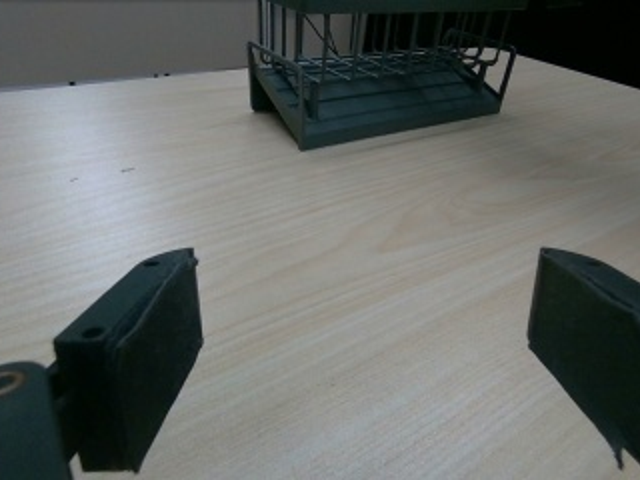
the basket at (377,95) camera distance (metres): 0.409
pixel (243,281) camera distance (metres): 0.227
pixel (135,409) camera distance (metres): 0.069
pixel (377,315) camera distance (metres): 0.213
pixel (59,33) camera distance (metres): 1.540
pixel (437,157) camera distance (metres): 0.373
